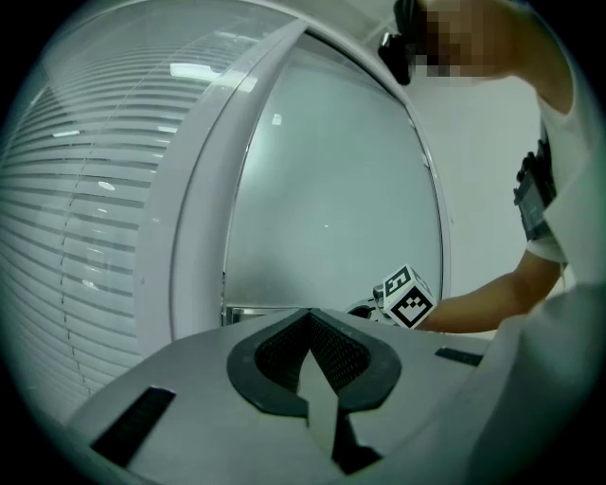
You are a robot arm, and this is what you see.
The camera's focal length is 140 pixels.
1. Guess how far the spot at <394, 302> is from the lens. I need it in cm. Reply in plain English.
The camera is separated from the spot at <394, 302> by 18.1 cm.
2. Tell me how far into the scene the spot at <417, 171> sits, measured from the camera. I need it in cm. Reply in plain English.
The spot at <417, 171> lies at roughly 56.6 cm from the camera.
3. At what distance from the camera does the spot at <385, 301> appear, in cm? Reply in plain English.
The camera's distance to the spot at <385, 301> comes out to 19.9 cm.
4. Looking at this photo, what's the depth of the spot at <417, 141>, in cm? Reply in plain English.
The distance between the lens and the spot at <417, 141> is 66.8 cm.
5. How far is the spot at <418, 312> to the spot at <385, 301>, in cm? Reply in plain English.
The distance of the spot at <418, 312> from the spot at <385, 301> is about 5.4 cm.
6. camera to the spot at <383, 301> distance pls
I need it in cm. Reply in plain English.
From the viewpoint of this photo, the spot at <383, 301> is 23.6 cm away.
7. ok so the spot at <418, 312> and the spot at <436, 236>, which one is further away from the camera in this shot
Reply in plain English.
In this photo, of the spot at <418, 312> and the spot at <436, 236>, the more distant one is the spot at <436, 236>.
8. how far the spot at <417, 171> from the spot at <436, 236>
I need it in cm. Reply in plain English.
A straight line from the spot at <417, 171> to the spot at <436, 236> would be 35.6 cm long.
